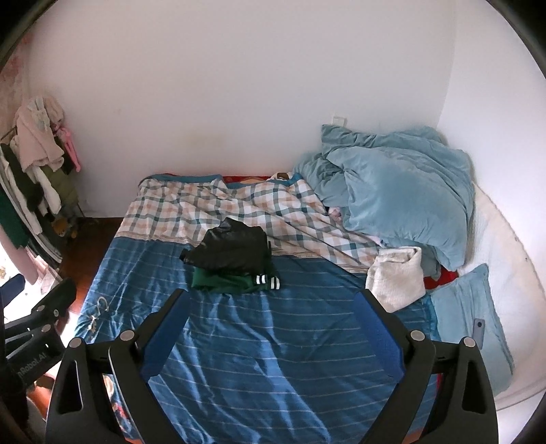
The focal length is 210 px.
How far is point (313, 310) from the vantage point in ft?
2.473

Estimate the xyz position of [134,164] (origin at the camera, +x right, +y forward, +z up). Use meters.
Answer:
(-1.006, 1.229, 0.478)

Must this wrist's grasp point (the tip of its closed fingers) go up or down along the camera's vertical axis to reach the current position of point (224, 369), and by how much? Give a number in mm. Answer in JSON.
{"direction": "down", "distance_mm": 433}

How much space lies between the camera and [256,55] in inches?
32.37

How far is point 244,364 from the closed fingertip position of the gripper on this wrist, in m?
0.632

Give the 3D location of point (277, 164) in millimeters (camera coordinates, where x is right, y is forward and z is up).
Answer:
(35, 1306, 419)

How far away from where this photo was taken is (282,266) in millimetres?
888

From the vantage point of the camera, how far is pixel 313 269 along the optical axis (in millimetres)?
887

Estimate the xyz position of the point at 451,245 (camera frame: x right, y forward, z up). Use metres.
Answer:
(0.816, 0.689, -0.071)

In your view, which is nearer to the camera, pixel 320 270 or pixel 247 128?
pixel 320 270

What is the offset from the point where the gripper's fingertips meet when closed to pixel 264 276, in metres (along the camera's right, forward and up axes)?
(-0.031, 0.659, -0.145)

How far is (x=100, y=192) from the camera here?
136.1 cm

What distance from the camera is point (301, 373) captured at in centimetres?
57.5

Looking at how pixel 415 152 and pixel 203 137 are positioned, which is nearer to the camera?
pixel 415 152

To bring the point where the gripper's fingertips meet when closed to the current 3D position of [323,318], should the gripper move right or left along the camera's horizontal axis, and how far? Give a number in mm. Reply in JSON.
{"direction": "right", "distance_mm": 193}

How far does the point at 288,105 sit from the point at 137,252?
1127 millimetres

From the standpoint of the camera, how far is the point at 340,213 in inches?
41.03

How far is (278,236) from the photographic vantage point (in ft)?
3.250

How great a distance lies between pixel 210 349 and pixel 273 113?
1.201 meters

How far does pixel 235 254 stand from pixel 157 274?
1.253 ft

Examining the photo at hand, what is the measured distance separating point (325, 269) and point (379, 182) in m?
0.453

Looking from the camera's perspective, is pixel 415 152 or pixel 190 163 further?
pixel 190 163

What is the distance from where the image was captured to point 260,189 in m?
1.191

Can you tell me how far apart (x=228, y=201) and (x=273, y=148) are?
0.437 m

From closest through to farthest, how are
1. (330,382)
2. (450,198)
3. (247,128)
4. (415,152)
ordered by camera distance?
(330,382)
(450,198)
(415,152)
(247,128)

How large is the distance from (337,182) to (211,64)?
95.9 centimetres

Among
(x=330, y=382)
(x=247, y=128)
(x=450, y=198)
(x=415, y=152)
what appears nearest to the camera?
(x=330, y=382)
